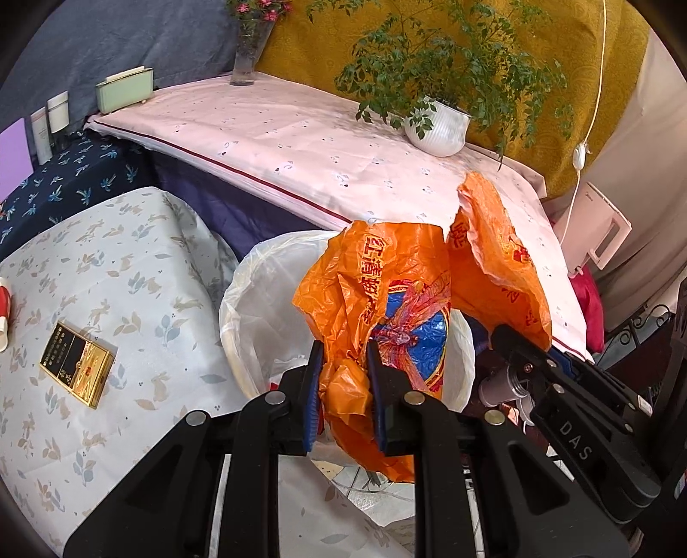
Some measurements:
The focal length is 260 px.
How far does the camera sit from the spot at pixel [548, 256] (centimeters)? Around 41.9 cm.
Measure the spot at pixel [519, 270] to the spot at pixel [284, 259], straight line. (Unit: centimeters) About 23.3 cm.
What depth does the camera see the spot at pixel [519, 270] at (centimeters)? About 12.5 cm from the camera.
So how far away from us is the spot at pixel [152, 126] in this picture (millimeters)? The spot at pixel [152, 126] sits about 358 mm away.
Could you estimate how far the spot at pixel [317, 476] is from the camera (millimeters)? Estimated at 157 mm.
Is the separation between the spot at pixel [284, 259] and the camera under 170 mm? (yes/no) no
